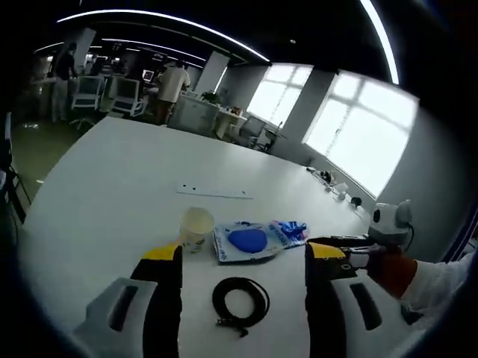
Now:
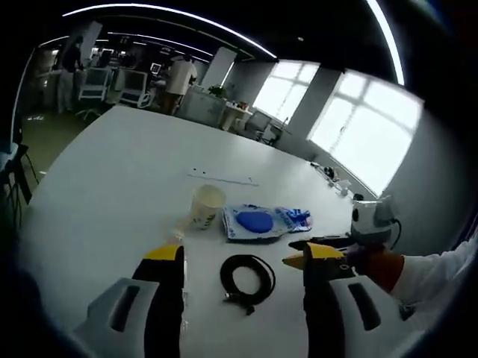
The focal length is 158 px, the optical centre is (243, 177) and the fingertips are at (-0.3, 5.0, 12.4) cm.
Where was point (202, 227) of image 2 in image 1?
[192, 250]
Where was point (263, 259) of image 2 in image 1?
[256, 281]
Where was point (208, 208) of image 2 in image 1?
[195, 234]
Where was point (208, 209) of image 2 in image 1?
[196, 235]
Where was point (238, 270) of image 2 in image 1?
[231, 294]
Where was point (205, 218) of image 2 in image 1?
[194, 243]
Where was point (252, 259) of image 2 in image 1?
[245, 282]
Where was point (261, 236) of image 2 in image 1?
[254, 257]
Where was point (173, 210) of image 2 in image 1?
[162, 233]
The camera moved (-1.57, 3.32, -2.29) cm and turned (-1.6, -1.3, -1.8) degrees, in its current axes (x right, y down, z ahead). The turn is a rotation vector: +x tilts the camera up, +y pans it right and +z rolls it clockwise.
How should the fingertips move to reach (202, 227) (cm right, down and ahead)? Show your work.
In image 1: (192, 250)
Lens distortion: too large to triangulate
Depth: about 31.7 cm
Right of the camera: about -8.8 cm
Down from the camera: about 10.6 cm
Offset = (right, down, depth) - fingertips = (-8.8, 10.6, 31.7) - (-0.3, 5.0, 12.4) = (-8.5, 5.6, 19.3) cm
Between the fingers? no
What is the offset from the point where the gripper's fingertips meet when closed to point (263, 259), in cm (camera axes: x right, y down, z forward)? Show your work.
In image 1: (256, 281)
Lens distortion: too large to triangulate
Depth: about 32.1 cm
Right of the camera: about 4.4 cm
Down from the camera: about 18.8 cm
Offset = (right, down, depth) - fingertips = (4.4, 18.8, 32.1) - (-0.3, 5.0, 12.4) = (4.7, 13.8, 19.7) cm
Between the fingers? no
